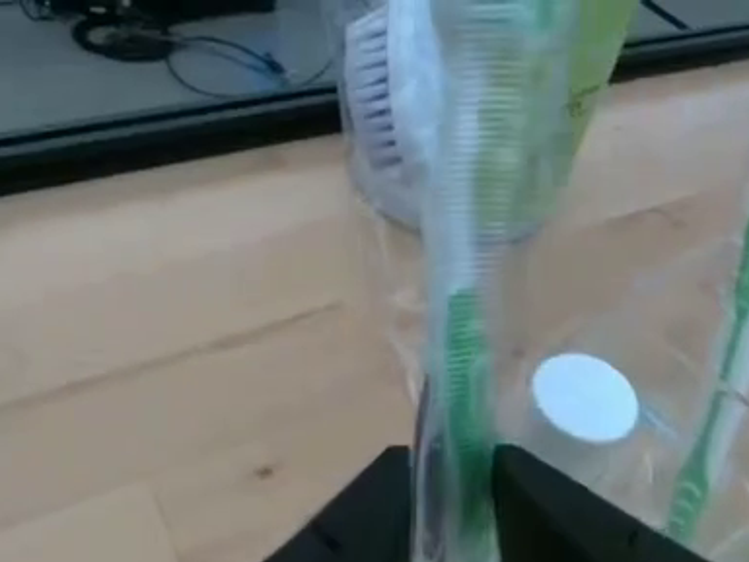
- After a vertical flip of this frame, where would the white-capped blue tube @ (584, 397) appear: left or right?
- Right.
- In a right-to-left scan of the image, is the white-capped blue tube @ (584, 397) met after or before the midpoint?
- Before.
